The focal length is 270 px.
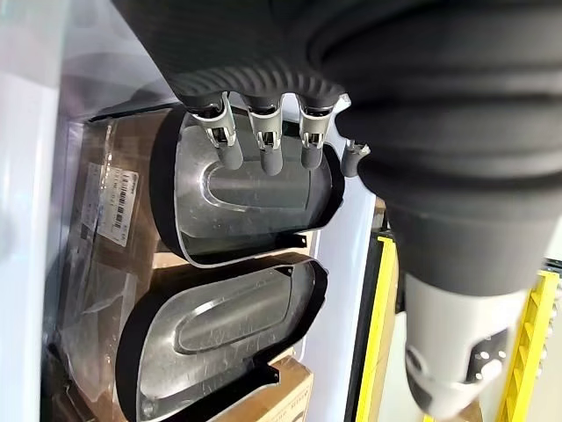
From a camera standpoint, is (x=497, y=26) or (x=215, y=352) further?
(x=215, y=352)

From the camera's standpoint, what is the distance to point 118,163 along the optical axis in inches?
10.54

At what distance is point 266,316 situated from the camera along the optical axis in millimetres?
346

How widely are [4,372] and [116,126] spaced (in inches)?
9.45

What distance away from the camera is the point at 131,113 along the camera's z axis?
27.2 centimetres

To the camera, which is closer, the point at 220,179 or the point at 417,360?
the point at 417,360

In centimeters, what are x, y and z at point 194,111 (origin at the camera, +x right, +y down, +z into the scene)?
(-4.1, -5.1, 12.1)

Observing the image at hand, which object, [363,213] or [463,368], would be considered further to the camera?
[363,213]

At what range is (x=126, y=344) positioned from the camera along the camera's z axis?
0.715 ft

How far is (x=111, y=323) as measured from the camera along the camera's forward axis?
0.811ft

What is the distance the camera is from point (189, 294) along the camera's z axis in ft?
0.870

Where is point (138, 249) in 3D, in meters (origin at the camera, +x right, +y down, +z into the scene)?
(-0.133, 0.020, 0.246)

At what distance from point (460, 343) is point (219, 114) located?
0.123 metres

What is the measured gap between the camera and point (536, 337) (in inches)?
44.20

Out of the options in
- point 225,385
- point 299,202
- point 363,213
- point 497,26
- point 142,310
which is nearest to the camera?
point 497,26

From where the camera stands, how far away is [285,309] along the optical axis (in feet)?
1.220

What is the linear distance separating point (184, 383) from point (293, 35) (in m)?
0.307

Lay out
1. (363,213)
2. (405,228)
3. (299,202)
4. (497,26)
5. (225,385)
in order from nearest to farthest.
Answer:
(497,26) < (405,228) < (225,385) < (299,202) < (363,213)

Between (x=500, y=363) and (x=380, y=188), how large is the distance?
47 millimetres

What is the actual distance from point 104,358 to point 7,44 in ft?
0.827

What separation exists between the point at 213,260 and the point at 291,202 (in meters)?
0.138

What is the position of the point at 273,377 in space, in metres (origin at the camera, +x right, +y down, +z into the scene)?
(-0.016, 0.178, 0.324)

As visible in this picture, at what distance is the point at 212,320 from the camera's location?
0.951ft
